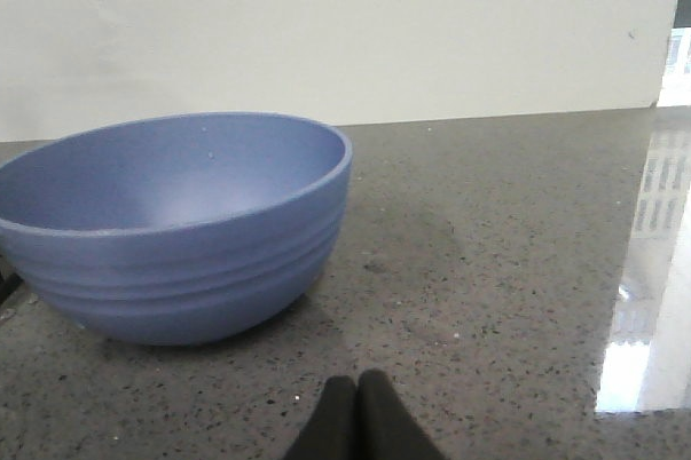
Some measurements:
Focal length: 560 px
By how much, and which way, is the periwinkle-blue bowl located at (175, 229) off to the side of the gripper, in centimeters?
left 5.6 centimeters
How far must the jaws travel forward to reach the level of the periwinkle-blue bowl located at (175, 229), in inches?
2.7 inches
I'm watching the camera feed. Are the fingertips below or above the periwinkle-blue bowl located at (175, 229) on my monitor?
below
